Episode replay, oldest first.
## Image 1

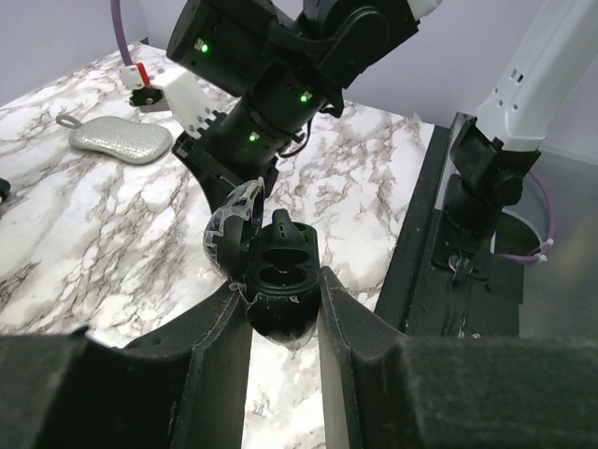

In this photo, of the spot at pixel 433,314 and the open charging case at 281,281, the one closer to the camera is the open charging case at 281,281.
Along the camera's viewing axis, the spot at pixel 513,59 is 0.358 m out.
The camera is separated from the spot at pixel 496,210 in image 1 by 0.455 m.
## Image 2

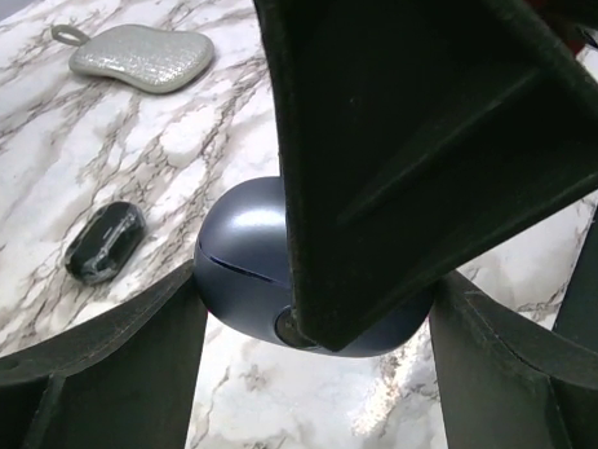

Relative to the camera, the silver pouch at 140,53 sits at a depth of 0.519 m.
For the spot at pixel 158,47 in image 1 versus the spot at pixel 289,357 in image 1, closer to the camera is the spot at pixel 289,357 in image 1.
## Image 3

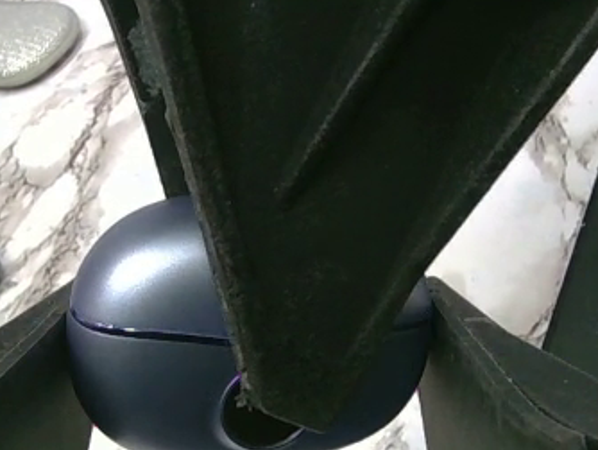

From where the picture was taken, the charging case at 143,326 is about 0.110 m away.
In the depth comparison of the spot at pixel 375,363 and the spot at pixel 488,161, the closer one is the spot at pixel 488,161.
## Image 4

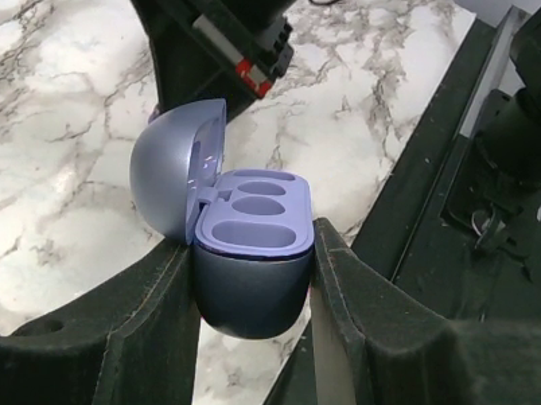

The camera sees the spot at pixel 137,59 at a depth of 0.403 m.
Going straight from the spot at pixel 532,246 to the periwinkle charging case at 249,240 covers 0.348 m.
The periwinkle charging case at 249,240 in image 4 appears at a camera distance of 0.118 m.
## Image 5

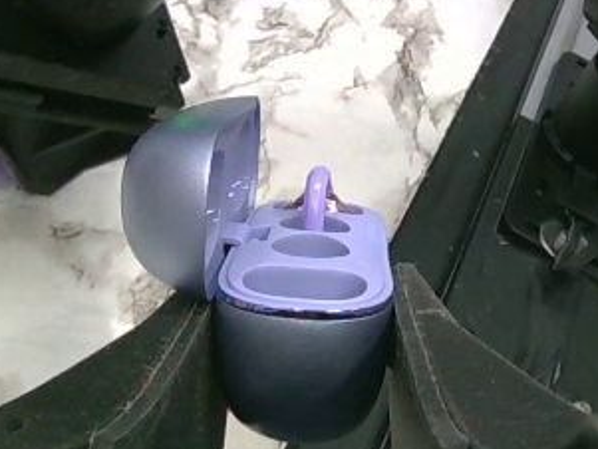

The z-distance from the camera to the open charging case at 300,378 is 0.111 m.
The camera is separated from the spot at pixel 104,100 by 0.257 m.
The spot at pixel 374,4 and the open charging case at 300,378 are 0.435 m apart.
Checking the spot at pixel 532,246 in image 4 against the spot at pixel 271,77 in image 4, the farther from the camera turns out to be the spot at pixel 532,246 in image 4.
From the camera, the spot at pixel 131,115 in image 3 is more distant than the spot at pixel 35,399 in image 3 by 0.367 m.
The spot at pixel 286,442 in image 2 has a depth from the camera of 0.278 m.
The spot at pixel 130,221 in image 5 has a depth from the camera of 0.113 m.
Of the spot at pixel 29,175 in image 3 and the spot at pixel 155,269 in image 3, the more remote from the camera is the spot at pixel 29,175 in image 3.
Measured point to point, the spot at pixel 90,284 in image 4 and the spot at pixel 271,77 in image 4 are 0.147 m apart.
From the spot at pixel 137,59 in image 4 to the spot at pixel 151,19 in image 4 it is 0.150 m.
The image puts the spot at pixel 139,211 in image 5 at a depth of 0.111 m.
